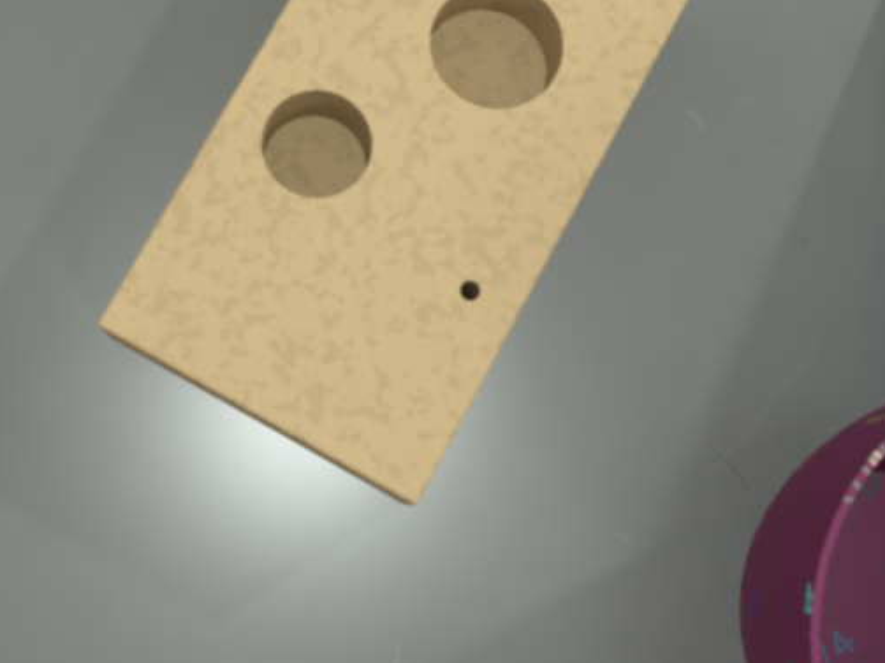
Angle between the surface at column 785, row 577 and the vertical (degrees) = 2 degrees
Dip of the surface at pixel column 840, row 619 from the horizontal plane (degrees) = 0 degrees
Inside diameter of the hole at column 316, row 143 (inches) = 0.9 inches
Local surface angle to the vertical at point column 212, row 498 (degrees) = 90 degrees
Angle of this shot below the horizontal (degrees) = 81 degrees
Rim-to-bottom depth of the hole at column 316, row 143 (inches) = 0.8 inches
